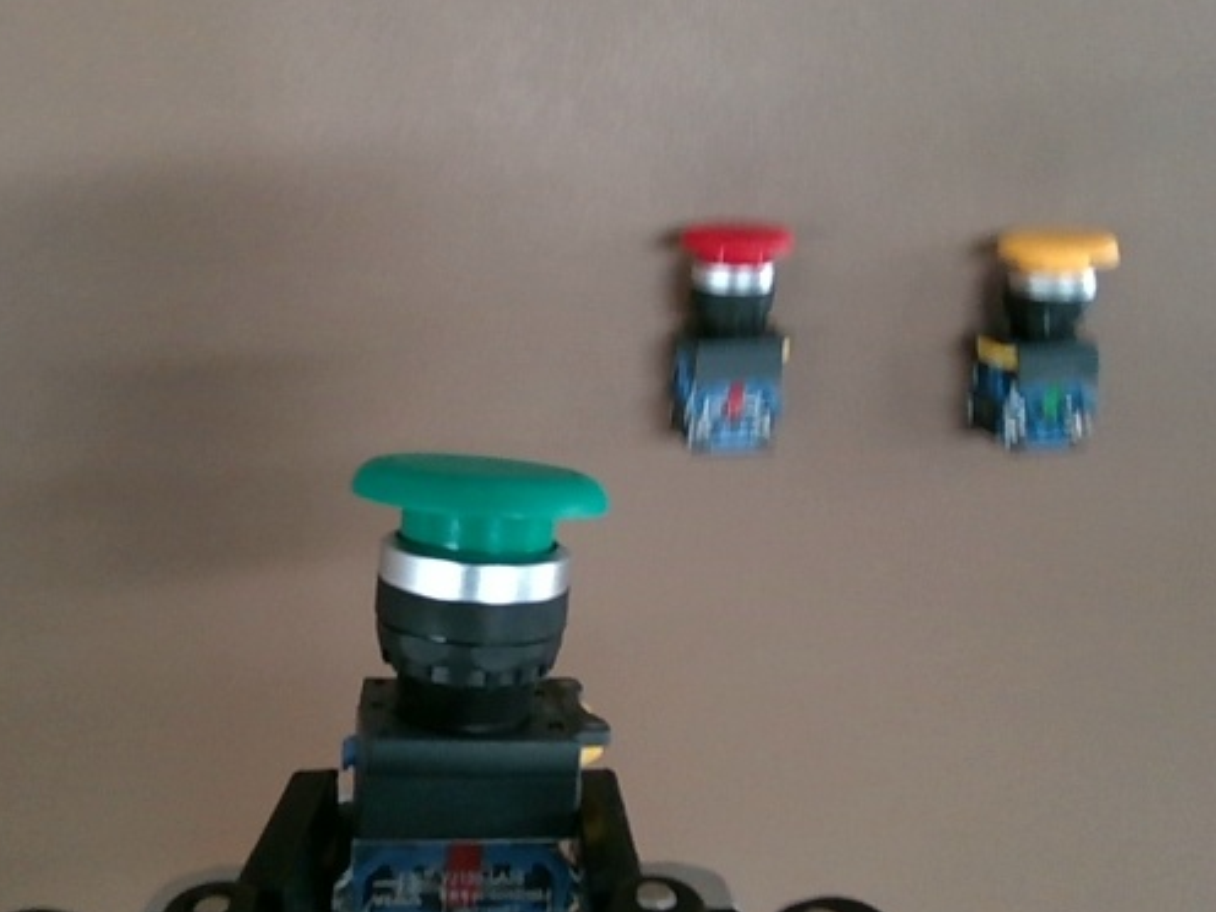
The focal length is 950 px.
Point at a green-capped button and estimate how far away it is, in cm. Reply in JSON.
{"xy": [469, 506], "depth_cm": 13.2}
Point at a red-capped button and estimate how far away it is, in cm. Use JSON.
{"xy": [714, 241], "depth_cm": 31.5}
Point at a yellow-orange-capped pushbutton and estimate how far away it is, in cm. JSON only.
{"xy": [1052, 253], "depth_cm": 33.1}
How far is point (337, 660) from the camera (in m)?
0.377
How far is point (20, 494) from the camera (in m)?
0.339
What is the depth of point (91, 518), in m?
0.345
